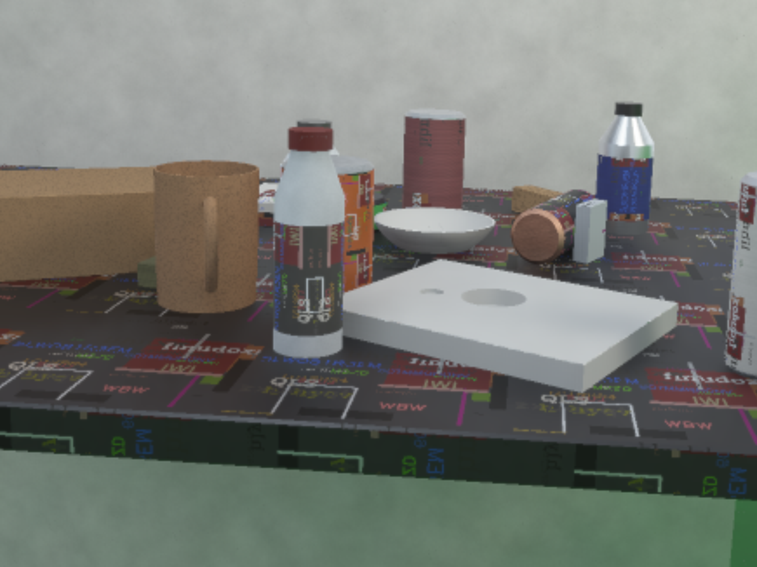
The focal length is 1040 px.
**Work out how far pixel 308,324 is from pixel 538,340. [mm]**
154

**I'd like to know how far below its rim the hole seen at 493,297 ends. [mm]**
13

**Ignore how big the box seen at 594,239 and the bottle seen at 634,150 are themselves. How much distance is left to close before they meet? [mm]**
105

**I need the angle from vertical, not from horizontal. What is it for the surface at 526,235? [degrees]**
0

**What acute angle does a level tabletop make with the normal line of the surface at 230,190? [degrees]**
0

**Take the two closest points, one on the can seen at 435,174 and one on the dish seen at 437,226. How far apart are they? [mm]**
15

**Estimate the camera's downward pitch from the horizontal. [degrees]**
15

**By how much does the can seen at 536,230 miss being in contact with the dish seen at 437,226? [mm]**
29

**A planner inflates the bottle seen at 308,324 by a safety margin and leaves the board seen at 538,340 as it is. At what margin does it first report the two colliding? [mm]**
10

